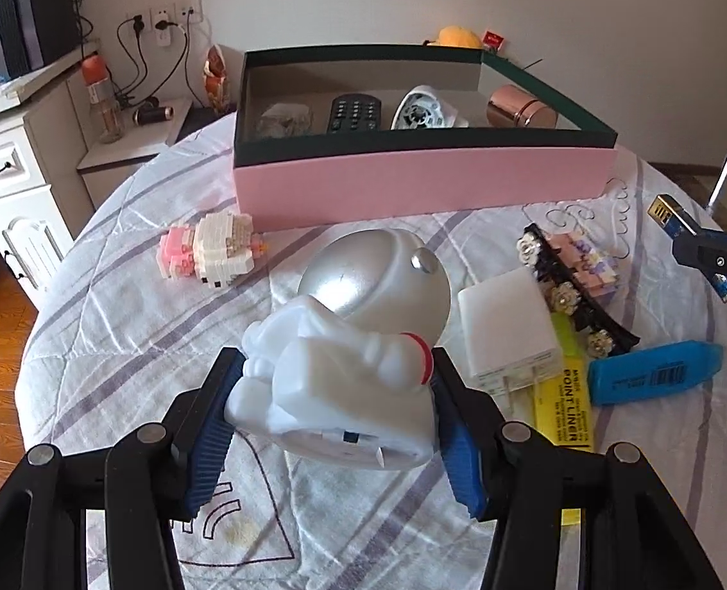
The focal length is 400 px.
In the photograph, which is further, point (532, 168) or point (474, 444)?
point (532, 168)

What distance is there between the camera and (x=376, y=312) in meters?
0.093

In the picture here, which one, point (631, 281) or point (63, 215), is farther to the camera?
point (63, 215)

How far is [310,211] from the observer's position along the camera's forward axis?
0.228 metres

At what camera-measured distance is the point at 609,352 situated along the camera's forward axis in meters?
0.167

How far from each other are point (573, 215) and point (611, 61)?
175.3 cm

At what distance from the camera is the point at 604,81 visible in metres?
1.386

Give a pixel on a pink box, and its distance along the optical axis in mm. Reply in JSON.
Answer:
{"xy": [423, 179], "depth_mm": 230}

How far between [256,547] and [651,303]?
0.801ft

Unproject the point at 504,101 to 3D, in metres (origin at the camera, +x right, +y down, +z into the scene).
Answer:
(0.131, -0.171, 0.310)

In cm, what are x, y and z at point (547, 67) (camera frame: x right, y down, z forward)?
(78.6, -90.6, 130.2)

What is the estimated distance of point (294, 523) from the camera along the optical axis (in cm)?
12.1

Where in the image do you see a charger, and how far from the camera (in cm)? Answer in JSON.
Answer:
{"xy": [509, 333], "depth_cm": 15.6}

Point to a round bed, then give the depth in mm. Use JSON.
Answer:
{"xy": [134, 320], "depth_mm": 174}

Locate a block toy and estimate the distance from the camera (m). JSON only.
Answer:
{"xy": [211, 256], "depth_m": 0.185}

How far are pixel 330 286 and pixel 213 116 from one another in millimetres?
1219

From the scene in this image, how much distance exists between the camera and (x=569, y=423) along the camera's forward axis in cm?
14.0

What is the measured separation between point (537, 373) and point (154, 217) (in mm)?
239

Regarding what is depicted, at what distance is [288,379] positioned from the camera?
8.1 centimetres

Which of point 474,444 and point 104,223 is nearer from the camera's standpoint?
point 474,444

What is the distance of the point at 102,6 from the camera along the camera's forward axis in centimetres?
78.3
